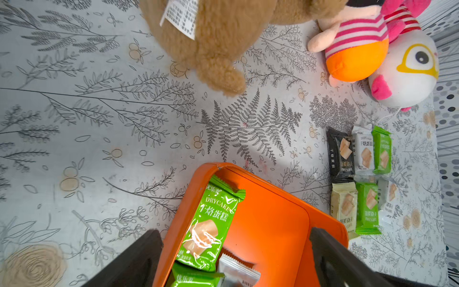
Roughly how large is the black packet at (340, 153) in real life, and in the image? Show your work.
Actual size: about 7.5 cm
Edges: (338, 131), (343, 180)
Size in pixels = sqrt((343 - 338)^2 + (180 - 131)^2) = 49 px
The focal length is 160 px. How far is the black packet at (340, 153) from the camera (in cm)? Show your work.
Depth = focal length * actual size / size in pixels = 160 * 7.5 / 49 = 24.5 cm
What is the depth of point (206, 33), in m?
0.119
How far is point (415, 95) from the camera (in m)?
0.273
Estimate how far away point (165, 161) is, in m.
0.173
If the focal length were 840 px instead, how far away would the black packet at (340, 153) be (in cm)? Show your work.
Depth = focal length * actual size / size in pixels = 840 * 7.5 / 49 = 128.6 cm
